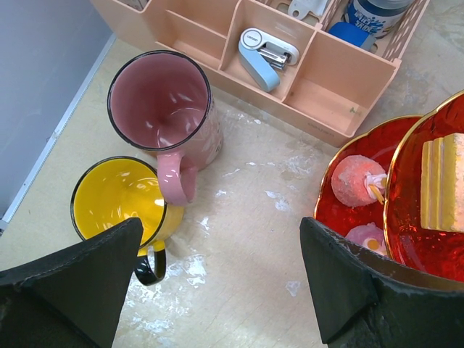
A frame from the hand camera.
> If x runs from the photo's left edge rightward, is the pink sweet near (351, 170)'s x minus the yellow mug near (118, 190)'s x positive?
yes
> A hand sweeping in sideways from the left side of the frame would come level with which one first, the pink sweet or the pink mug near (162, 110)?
the pink mug
